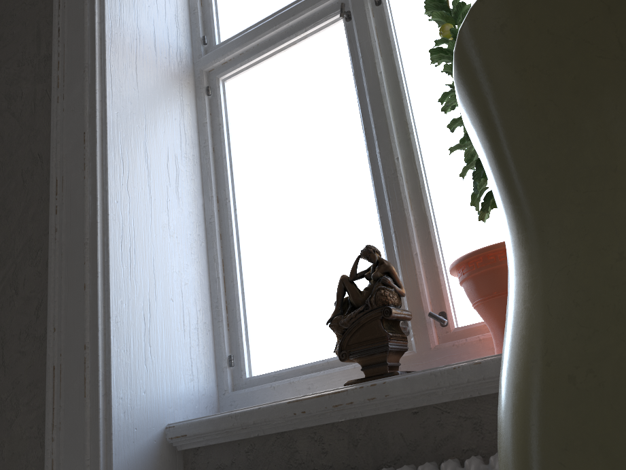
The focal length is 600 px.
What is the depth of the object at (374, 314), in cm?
146.4
